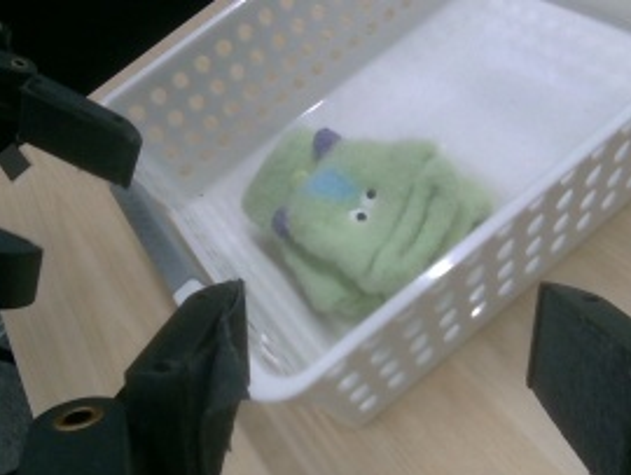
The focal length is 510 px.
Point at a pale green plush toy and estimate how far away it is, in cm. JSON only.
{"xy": [365, 204], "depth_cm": 23.3}
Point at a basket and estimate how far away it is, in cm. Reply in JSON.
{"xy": [564, 92], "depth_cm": 28.0}
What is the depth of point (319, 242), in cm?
22.9
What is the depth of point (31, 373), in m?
0.305
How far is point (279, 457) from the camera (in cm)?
23.2
